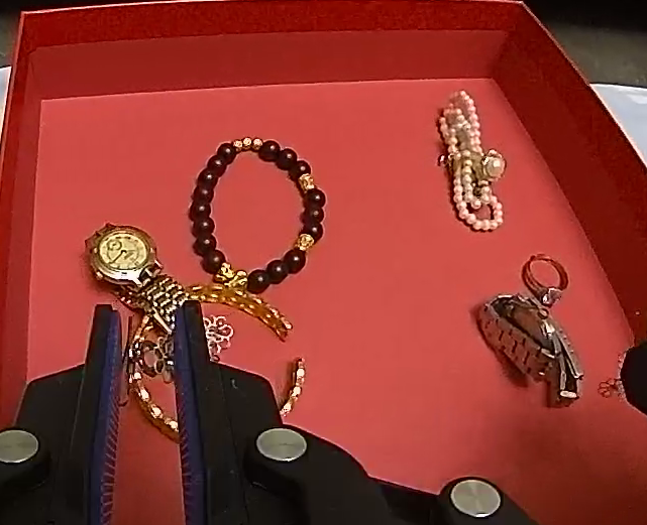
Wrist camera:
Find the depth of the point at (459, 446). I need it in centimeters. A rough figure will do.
Approximately 20 centimeters.
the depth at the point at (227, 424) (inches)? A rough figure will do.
I'd say 3 inches.
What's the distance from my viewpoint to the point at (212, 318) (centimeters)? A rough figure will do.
I'd say 21 centimeters.
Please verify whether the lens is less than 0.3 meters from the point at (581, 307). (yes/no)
yes
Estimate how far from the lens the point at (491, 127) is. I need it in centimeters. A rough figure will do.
Around 30 centimeters.
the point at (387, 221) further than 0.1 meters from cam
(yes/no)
yes
